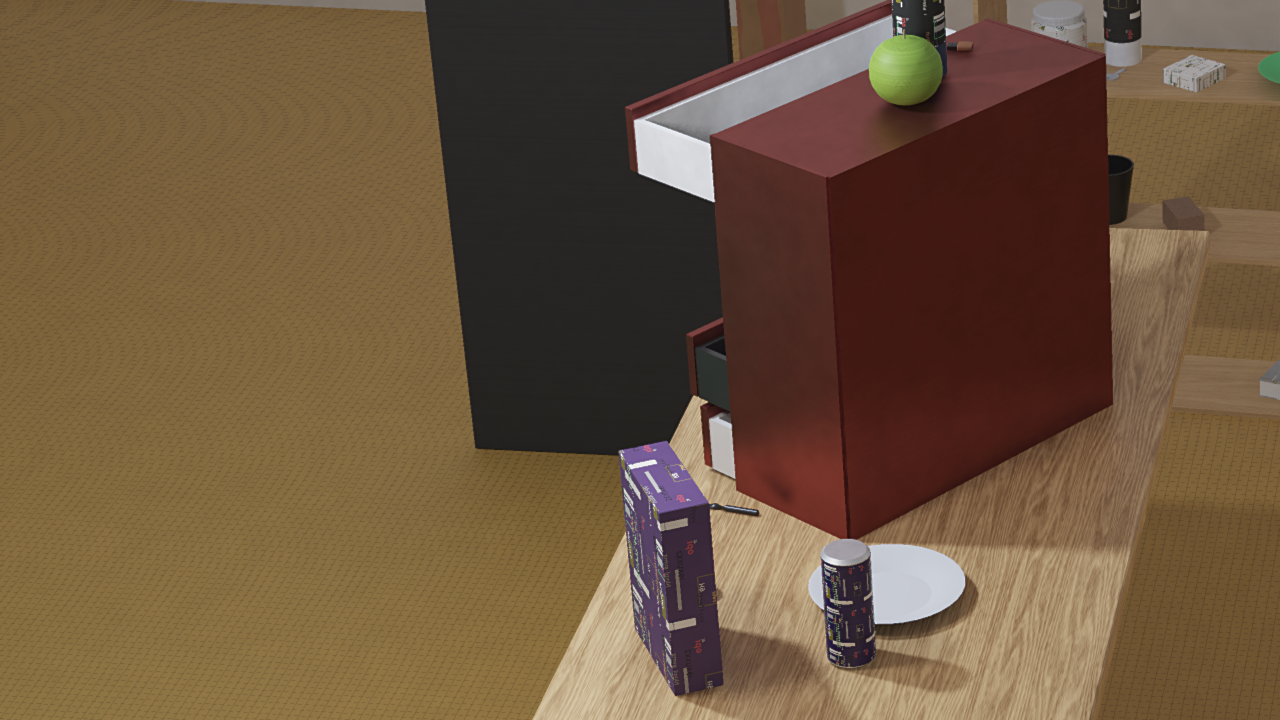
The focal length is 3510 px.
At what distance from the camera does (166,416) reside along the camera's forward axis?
6.04m

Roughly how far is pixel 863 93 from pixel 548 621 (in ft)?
5.12

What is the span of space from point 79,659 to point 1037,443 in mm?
1805

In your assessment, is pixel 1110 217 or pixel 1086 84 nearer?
pixel 1086 84

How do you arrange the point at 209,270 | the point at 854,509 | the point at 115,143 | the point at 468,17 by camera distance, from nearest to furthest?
the point at 854,509
the point at 468,17
the point at 209,270
the point at 115,143

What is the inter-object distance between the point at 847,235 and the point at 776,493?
1.229 ft

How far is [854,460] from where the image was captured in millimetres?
3942

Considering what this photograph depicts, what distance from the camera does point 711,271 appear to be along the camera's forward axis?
5.58 metres

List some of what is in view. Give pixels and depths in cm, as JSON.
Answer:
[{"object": "box", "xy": [671, 567], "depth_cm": 364.8}]

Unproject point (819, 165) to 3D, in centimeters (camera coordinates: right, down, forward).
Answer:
(19.5, -21.1, 381.1)

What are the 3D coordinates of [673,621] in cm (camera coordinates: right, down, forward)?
(3.5, 27.4, 367.6)

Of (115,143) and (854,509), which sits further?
(115,143)

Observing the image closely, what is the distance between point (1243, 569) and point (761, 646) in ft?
5.56

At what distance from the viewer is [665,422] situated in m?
5.73

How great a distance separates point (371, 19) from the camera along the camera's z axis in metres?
7.70

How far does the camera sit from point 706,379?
4.10m

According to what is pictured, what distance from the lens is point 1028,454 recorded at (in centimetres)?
413.4

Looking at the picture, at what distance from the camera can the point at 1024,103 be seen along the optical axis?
155.81 inches
